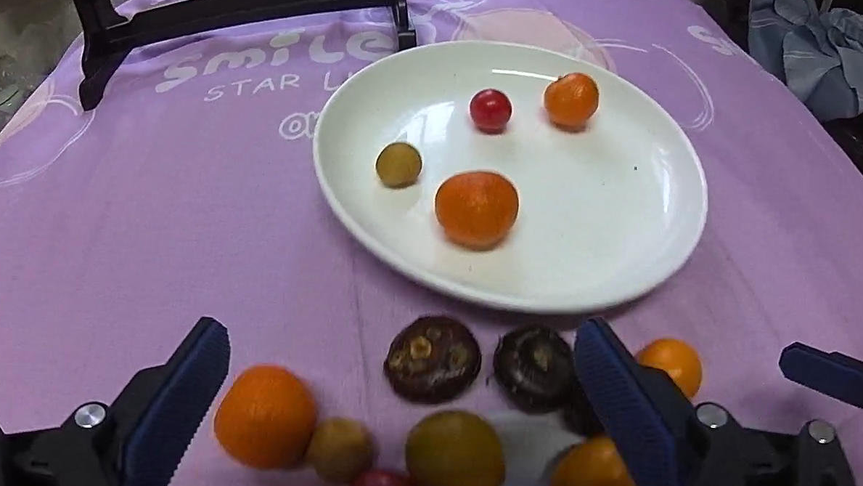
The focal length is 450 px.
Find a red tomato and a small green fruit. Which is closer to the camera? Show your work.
Red tomato: pixel (490, 109), depth ~ 29.9 cm
Small green fruit: pixel (398, 164), depth ~ 26.3 cm
Depths: 26.3 < 29.9
Answer: small green fruit
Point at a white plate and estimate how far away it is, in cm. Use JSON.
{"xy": [610, 245], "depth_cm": 24.1}
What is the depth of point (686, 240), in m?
0.208
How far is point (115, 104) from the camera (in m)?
0.371
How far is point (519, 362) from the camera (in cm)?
18.0
